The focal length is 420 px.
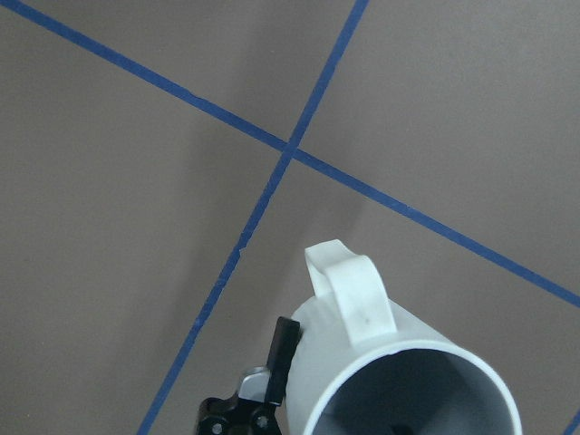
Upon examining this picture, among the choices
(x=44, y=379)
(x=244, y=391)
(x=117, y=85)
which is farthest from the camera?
(x=44, y=379)

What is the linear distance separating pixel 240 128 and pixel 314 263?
209 mm

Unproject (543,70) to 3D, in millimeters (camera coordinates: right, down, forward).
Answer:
(225, -133, 373)

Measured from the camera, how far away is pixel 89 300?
394 mm

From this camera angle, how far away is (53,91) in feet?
1.185

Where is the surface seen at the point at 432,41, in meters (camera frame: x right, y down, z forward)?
(0.123, -0.155, 0.366)

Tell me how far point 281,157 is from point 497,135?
7.73 inches

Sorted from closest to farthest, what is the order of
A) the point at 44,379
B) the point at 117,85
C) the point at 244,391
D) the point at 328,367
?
the point at 328,367, the point at 244,391, the point at 117,85, the point at 44,379

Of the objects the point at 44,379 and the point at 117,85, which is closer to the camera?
the point at 117,85

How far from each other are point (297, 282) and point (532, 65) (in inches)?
11.28

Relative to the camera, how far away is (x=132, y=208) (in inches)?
14.99

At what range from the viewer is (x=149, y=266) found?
1.281ft

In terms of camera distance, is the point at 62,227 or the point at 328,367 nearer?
the point at 328,367

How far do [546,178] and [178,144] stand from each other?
1.108ft

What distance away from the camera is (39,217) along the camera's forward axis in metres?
0.379

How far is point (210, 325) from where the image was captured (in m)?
0.402

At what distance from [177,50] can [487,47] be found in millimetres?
269

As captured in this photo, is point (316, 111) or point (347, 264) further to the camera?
point (316, 111)

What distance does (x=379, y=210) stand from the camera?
0.390 meters

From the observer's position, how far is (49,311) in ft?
1.293

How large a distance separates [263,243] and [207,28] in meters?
0.192

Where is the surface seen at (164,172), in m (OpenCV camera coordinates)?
(-0.112, -0.042, 0.376)

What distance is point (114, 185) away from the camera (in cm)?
37.6
